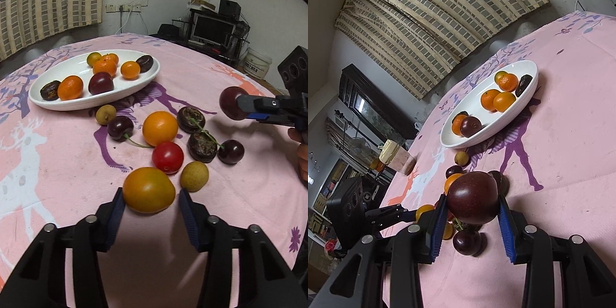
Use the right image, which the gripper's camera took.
Which is farther away in this picture, the dark red plum located at (472, 197) or the lidded jar located at (396, 158)?
(a) the dark red plum (b) the lidded jar
Answer:
b
Set the gripper width for the dark red plum located at (472, 197): how wide is it?
(a) 0.5 inches (b) 2.4 inches (c) 1.4 inches (d) 0.9 inches
Answer:
c
How distant is the lidded jar located at (396, 158) from the dark red plum located at (472, 197)?
(a) 37.5 inches (b) 17.3 inches
Answer:
b
